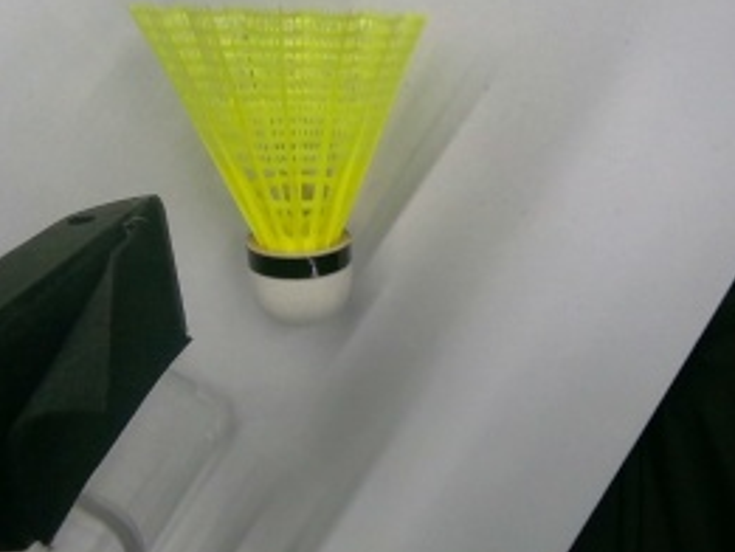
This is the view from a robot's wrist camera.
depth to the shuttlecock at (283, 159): 0.145m
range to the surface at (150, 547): 0.184m
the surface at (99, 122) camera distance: 0.172m
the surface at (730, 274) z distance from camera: 0.179m
